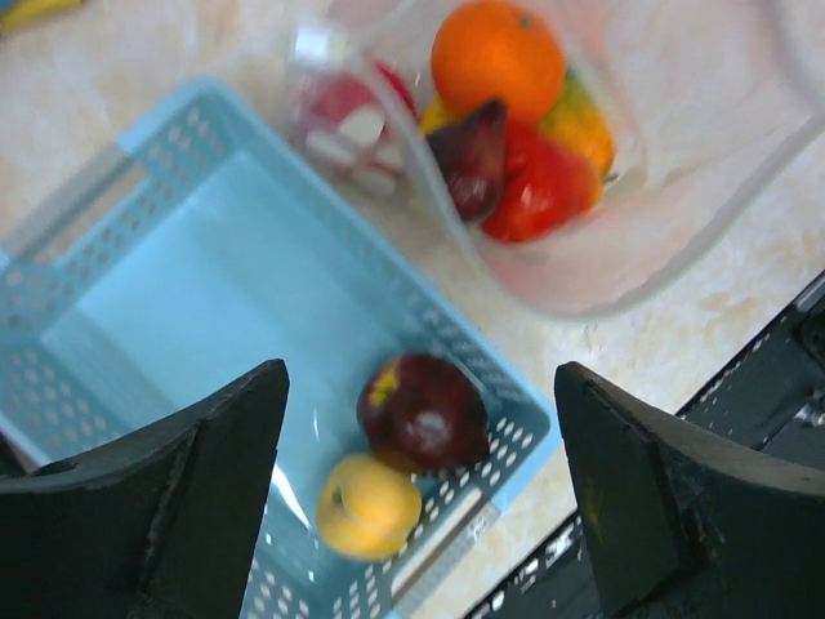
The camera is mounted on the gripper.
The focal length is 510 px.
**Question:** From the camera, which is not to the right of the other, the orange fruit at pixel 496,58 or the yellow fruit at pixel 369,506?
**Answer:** The yellow fruit

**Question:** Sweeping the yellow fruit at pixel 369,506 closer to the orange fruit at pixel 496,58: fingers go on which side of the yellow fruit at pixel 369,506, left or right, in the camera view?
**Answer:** Left

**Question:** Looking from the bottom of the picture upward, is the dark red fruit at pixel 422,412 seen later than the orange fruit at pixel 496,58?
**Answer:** No

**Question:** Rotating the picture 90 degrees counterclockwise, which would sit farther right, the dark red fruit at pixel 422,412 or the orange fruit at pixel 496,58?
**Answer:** The dark red fruit

